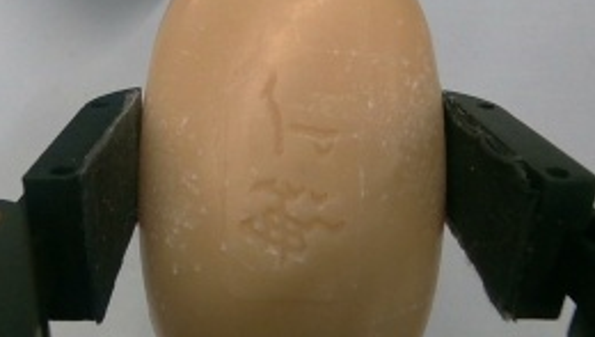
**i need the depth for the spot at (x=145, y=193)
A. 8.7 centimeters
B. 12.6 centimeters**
A

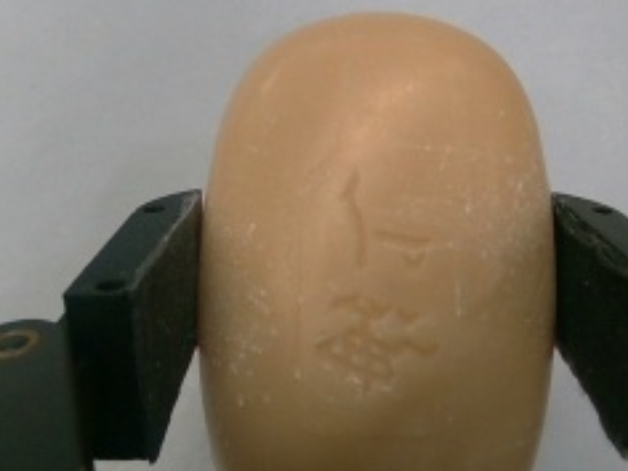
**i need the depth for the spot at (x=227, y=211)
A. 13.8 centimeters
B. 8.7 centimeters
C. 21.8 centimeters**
B

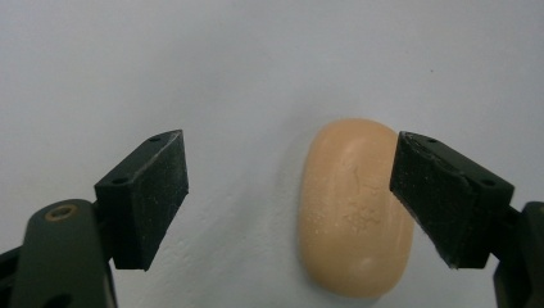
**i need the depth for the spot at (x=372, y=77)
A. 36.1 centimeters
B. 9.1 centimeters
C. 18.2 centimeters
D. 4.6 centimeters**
C

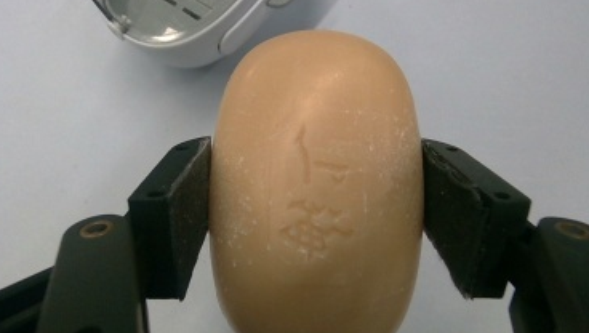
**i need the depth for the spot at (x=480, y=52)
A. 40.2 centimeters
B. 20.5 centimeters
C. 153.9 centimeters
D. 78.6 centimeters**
B

